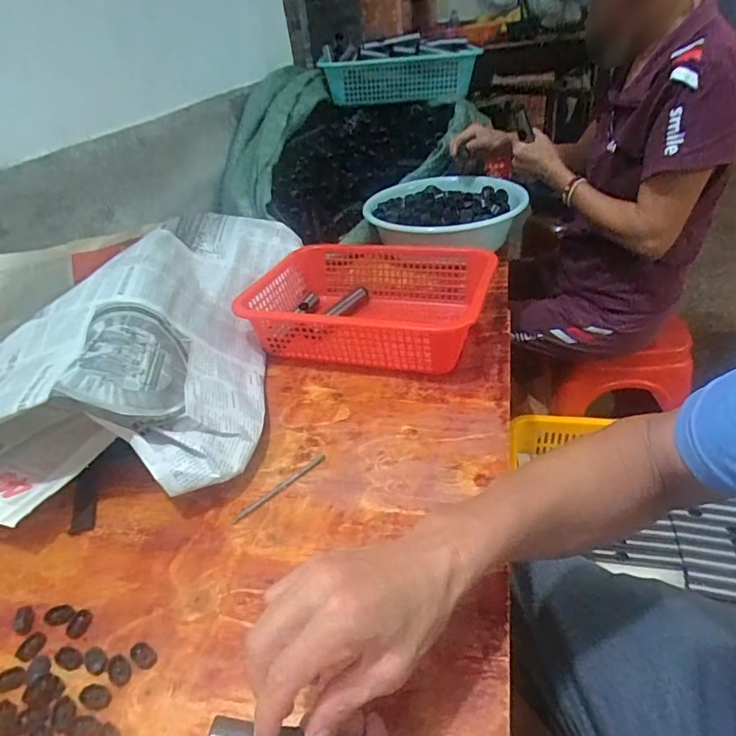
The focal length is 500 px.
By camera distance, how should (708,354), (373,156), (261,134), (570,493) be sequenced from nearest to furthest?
(570,493) < (261,134) < (373,156) < (708,354)

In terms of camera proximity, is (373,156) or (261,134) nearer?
(261,134)

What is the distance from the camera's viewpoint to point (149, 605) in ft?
1.39

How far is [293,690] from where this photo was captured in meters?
0.26

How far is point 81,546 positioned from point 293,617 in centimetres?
31.2

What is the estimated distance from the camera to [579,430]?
0.98 m

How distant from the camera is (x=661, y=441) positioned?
376 millimetres

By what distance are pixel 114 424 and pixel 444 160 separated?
770 mm

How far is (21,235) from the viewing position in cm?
59.4

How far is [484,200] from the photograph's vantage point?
881mm

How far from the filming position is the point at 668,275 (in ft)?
2.75

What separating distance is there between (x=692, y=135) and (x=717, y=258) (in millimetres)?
1262

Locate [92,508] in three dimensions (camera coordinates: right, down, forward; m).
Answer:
(-0.286, 0.146, 0.517)

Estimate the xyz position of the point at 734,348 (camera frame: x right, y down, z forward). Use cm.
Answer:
(114.5, -6.1, 155.2)

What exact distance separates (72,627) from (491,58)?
1.23m

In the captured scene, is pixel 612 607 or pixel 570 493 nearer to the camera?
pixel 570 493

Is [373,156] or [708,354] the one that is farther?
[708,354]

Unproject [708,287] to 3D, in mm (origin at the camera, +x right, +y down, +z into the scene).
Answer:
(1120, -264, 1638)

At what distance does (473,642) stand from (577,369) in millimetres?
784

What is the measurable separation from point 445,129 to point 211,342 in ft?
2.30

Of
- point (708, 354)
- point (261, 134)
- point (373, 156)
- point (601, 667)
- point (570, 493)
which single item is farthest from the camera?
point (708, 354)

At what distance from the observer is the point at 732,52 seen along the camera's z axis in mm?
646

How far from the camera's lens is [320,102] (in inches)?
37.42
